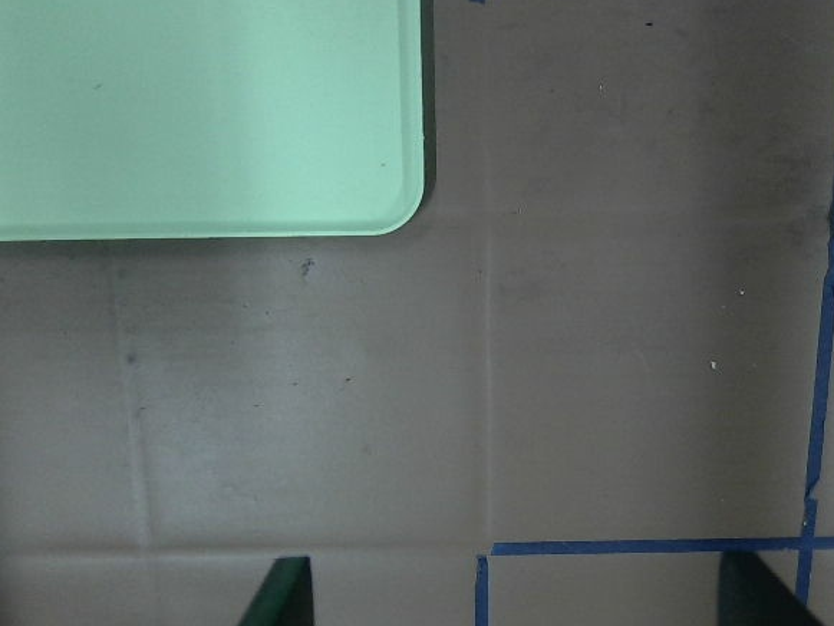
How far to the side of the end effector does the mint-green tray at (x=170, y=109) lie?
It's 200 mm to the left.
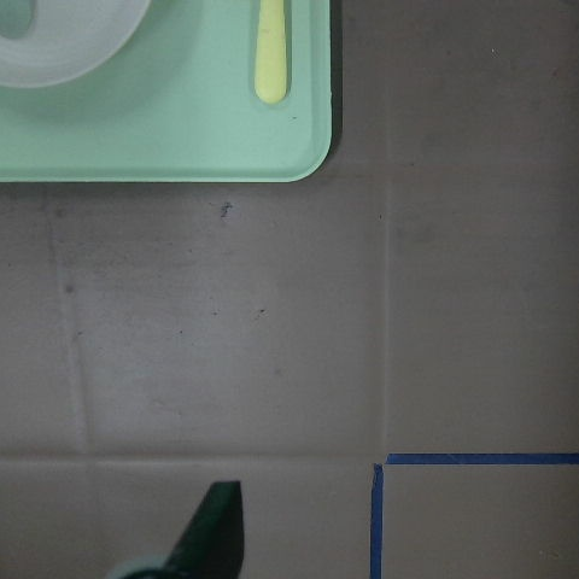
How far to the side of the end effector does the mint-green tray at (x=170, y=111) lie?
It's 154 mm to the left.
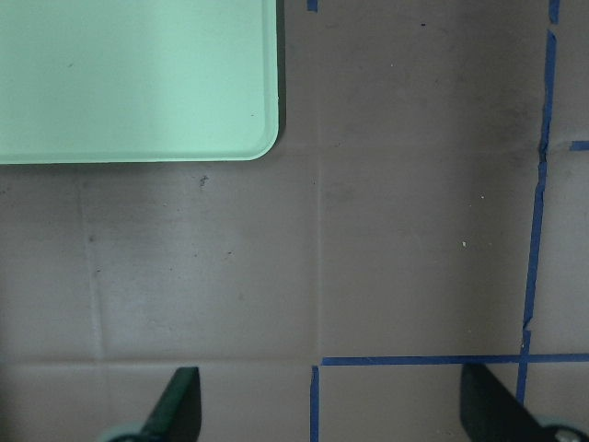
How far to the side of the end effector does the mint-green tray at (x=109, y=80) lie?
It's 201 mm to the left.
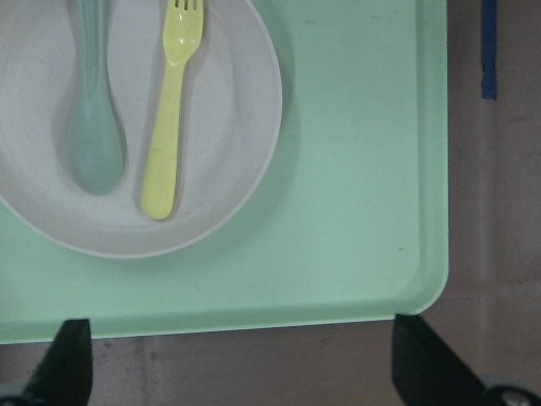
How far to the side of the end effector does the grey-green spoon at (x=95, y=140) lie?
It's 84 mm to the left.
